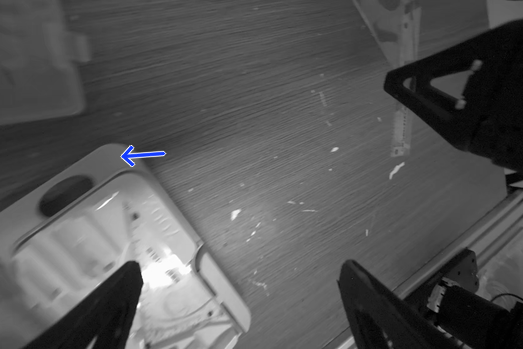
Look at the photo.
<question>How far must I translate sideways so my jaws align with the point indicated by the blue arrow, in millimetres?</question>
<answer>82mm to the left</answer>
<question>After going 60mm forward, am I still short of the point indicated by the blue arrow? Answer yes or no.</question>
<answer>yes</answer>
